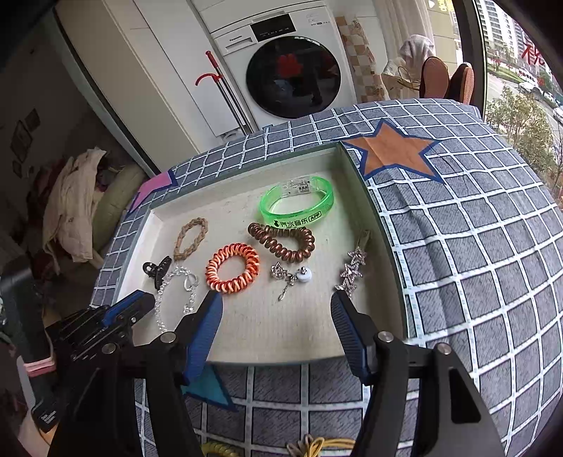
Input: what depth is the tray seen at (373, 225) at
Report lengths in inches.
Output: 6.3
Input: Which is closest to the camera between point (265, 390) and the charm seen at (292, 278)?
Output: point (265, 390)
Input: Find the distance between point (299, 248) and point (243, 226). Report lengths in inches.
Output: 2.9
